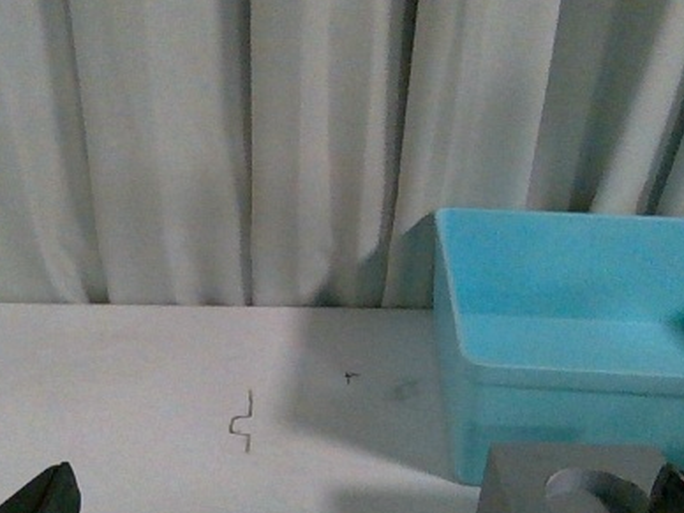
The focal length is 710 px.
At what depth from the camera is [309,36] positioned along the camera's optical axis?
1.736ft

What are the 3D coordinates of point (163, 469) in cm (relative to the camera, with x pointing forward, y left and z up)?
(45.8, 12.1, -14.4)

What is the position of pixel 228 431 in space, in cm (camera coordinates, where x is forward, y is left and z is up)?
(49.6, 8.2, -12.6)

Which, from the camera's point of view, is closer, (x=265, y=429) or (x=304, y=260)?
(x=265, y=429)

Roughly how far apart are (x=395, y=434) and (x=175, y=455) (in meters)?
0.157

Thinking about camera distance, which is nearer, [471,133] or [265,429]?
[265,429]

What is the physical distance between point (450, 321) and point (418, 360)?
0.124m

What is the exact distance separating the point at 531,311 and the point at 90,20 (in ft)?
1.428

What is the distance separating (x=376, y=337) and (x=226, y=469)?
0.201 metres

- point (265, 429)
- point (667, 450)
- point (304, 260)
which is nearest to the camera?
point (667, 450)

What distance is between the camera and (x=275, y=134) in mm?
564

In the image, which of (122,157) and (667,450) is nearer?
(667,450)

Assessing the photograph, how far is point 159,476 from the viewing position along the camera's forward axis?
0.452 m

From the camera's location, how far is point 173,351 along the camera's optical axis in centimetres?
58.1

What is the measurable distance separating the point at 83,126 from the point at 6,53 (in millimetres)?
77

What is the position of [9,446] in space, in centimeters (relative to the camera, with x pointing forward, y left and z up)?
(46.9, 23.5, -13.4)

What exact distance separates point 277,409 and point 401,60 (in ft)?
0.919

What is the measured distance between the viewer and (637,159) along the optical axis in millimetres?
604

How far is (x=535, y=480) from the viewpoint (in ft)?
1.155

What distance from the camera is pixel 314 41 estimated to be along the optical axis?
1.747ft

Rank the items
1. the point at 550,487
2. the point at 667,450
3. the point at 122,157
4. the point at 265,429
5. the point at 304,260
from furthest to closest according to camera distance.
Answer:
the point at 304,260 → the point at 122,157 → the point at 265,429 → the point at 667,450 → the point at 550,487

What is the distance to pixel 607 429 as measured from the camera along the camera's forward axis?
423 millimetres

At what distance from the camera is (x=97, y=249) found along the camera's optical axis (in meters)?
0.620
